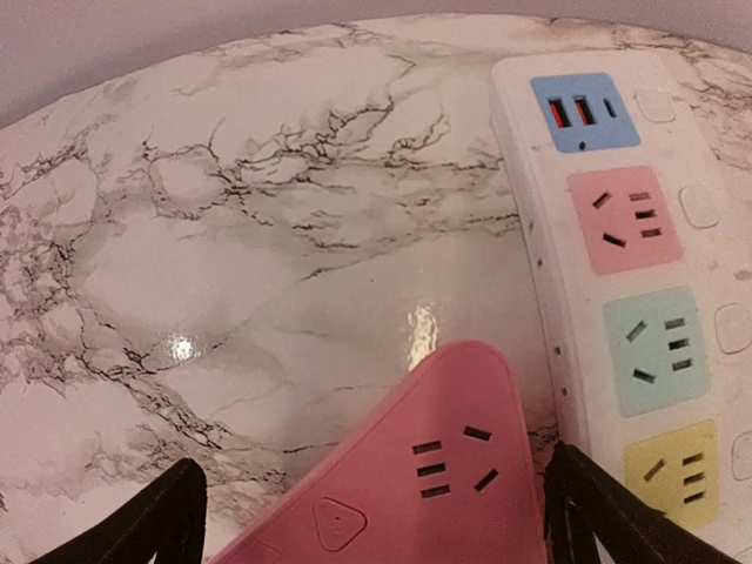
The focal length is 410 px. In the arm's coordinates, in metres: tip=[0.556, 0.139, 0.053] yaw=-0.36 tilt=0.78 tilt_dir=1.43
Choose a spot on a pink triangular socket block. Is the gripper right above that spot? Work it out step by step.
Pink triangular socket block: at (434, 469)
Where the gripper would land: (375, 481)
Gap right in the picture ~ 0.015 m
Gap up in the picture ~ 0.002 m
Picture right, in the arm's axes = (cos(yaw), sin(yaw)) = (cos(-0.36), sin(-0.36)) = (0.936, -0.352)
Picture up, in the arm's axes = (-sin(yaw), cos(yaw)) = (0.352, 0.936)
Move = gap right * picture right + gap up * picture up = 0.015 * (0.936, -0.352) + 0.002 * (0.352, 0.936) = (0.015, -0.003) m
Target = tip + move = (0.556, 0.139) + (0.015, -0.003) = (0.571, 0.136) m
Length of the move = sqrt(0.015**2 + (-0.003)**2) = 0.015 m
Lined up (within 0.02 m)? 0.015 < 0.02, so yes
